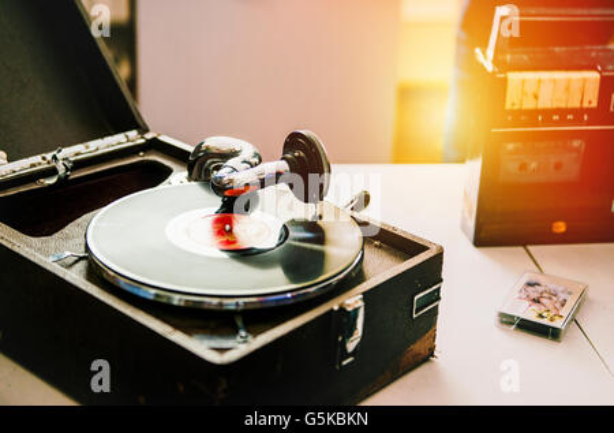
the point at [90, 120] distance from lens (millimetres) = 1357
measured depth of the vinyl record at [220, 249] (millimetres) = 1053
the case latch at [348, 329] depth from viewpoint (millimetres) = 977
